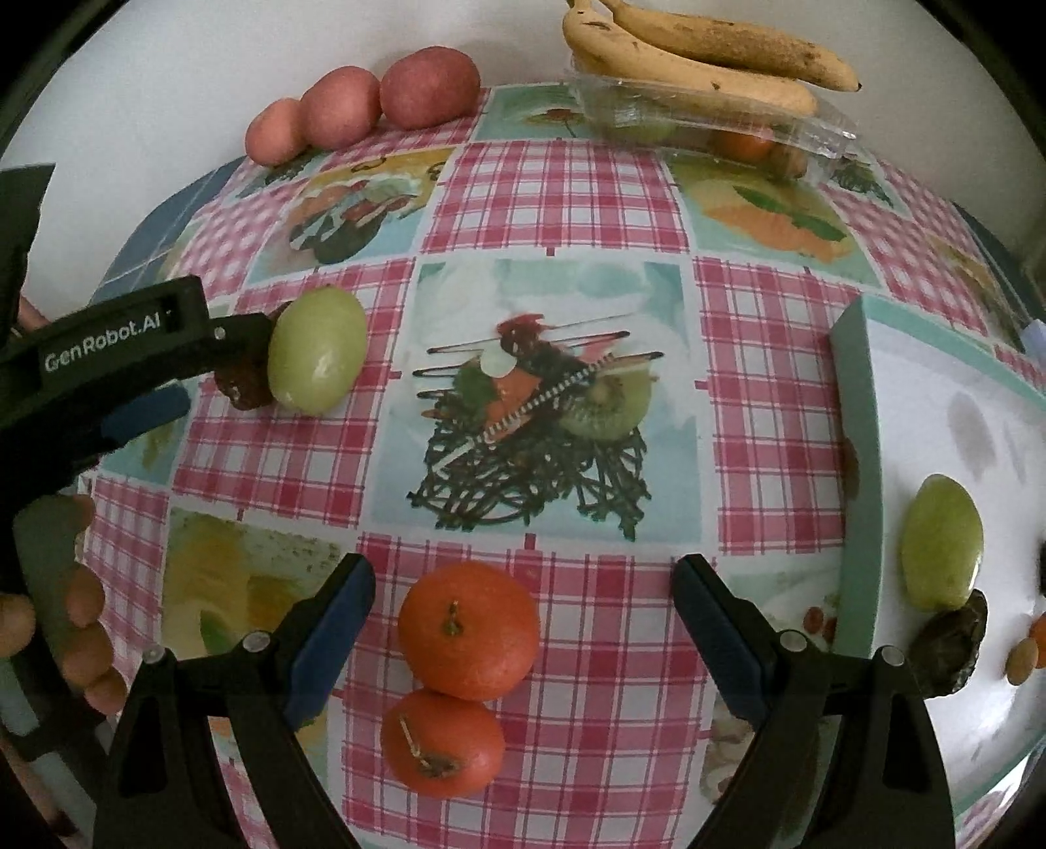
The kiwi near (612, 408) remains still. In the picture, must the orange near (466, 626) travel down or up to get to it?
up
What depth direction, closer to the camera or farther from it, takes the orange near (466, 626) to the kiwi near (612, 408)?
farther
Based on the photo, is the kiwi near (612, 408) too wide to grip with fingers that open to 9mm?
Yes.
